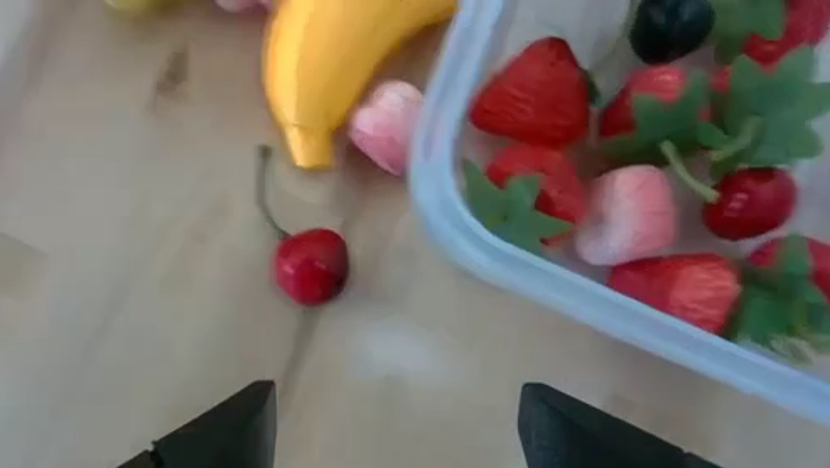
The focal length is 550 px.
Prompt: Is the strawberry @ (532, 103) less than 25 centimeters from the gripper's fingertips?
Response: yes

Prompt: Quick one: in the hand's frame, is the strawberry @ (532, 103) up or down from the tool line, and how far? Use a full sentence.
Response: The up/down offset of the strawberry @ (532, 103) from the tool axis, in the end effector's frame, is 5.8 centimeters up.

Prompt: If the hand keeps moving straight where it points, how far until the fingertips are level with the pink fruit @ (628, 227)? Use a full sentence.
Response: Counting only the direction the gripper points, the pink fruit @ (628, 227) is ahead of the jaw tips by 6.1 centimeters.

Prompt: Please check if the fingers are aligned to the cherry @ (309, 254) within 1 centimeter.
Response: no

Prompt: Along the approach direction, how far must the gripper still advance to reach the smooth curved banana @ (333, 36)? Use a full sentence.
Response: Along where the gripper points, the separation between its tips and the smooth curved banana @ (333, 36) is 7.4 centimeters.

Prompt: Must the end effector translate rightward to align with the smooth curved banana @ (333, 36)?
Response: no

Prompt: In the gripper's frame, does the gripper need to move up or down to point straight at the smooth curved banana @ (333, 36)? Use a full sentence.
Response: In the gripper's frame, the vertical direction toward the smooth curved banana @ (333, 36) is up.

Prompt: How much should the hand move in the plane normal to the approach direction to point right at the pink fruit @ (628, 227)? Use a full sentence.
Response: The in-plane displacement from the gripper axis to the pink fruit @ (628, 227) amounts to 7.1 centimeters right and 2.4 centimeters up.

